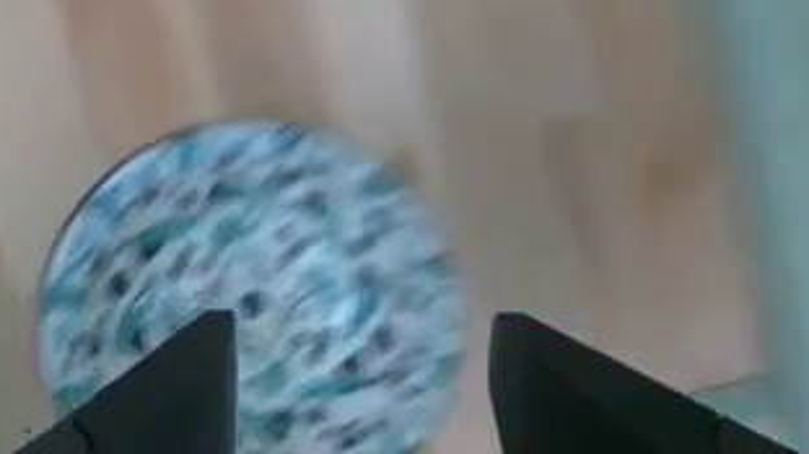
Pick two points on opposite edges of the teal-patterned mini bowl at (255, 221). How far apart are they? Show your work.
Actual size ≈ 12.1 cm
Opposite edges: (86, 195), (433, 432)
Apparent size = √((433 - 86)² + (432 - 195)²) = 420 px
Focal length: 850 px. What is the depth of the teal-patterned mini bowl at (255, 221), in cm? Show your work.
Distance = focal length × actual size / apparent size = 850 × 12.1 / 420 = 24.5 cm
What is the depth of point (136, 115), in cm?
29.3
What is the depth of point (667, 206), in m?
0.301
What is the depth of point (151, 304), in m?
0.270
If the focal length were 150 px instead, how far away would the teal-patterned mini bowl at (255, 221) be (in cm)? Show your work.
Distance = focal length × actual size / apparent size = 150 × 12.1 / 420 = 4.3 cm
